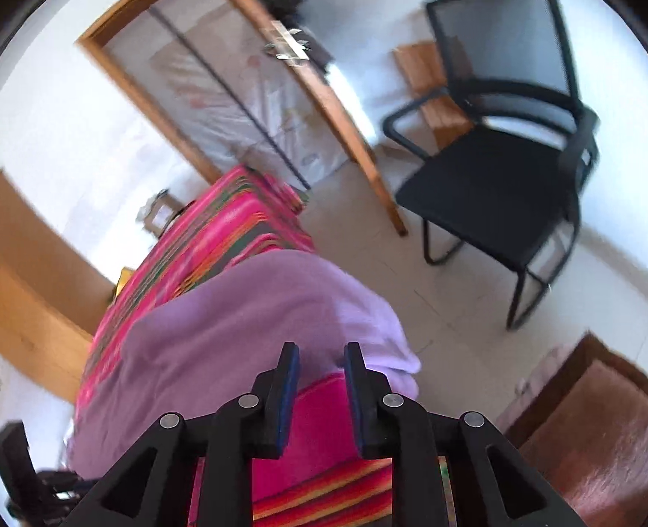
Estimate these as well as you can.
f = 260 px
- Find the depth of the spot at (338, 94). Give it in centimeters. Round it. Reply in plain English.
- From where the picture was taken, the spot at (338, 94) is about 136 centimetres away.
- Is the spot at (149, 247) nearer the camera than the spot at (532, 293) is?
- no
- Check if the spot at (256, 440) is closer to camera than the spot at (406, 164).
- yes
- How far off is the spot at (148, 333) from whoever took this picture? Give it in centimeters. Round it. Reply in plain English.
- The camera sees the spot at (148, 333) at a depth of 19 centimetres.
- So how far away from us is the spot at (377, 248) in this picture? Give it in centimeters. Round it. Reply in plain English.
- The camera sees the spot at (377, 248) at a depth of 118 centimetres.
